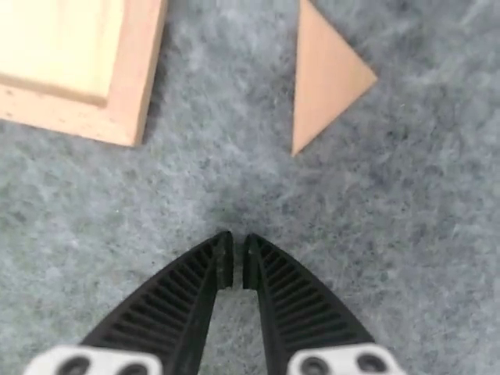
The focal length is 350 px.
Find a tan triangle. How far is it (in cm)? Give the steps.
Position in the image: (325, 74)
Edge pixels: (295, 77), (375, 81)
Size in pixels = √((375 - 295)² + (81 - 77)²) = 80 px
Physical size ≈ 2.4 cm
Distance from the camera = focal length · physical size / size in pixels = 350 · 2.4 / 80 = 10.5 cm
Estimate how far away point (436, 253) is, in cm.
13.1
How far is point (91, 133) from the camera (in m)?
0.103
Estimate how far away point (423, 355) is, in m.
0.137
